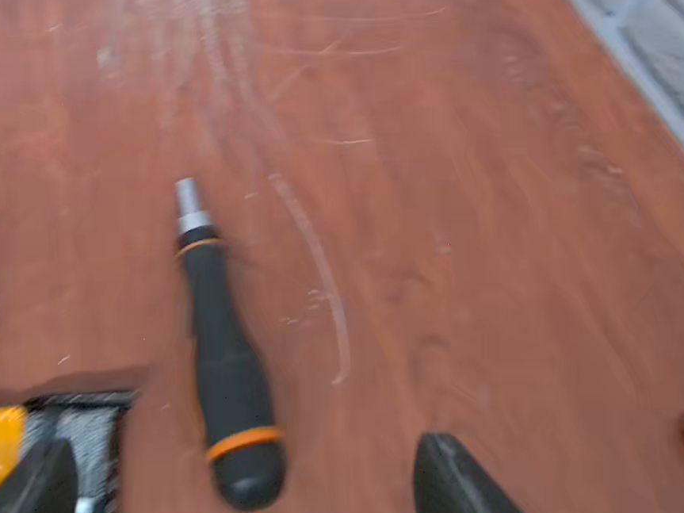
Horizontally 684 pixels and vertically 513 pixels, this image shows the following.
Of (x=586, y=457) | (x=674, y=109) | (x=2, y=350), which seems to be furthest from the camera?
(x=674, y=109)

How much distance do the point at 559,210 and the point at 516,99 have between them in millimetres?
82

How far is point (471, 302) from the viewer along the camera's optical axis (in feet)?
1.018

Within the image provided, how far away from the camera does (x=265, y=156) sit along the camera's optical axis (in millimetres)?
324

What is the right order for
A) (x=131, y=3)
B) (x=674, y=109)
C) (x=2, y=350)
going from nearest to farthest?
(x=2, y=350), (x=131, y=3), (x=674, y=109)

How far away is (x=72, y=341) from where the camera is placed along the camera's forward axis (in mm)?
260

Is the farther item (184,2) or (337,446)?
(184,2)

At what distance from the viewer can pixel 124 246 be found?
0.284 m

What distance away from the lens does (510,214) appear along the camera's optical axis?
339mm

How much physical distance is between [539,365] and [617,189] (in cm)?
12.8

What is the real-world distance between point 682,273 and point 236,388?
0.265m

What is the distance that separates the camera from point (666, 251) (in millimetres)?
349

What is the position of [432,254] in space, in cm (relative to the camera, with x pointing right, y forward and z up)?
(4.8, 31.8, 0.4)

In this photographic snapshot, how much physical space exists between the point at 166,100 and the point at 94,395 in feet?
0.587

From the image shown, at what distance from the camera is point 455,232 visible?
1.073 ft

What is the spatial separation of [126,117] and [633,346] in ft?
1.029

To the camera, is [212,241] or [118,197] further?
[118,197]

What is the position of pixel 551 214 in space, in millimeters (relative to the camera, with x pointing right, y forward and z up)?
(121, 345, 27)

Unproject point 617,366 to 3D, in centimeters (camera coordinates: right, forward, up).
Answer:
(13.6, 31.2, -4.8)

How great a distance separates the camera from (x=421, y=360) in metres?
0.291

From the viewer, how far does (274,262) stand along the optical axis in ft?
0.974

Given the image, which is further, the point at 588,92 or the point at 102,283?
the point at 588,92

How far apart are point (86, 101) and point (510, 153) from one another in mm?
278
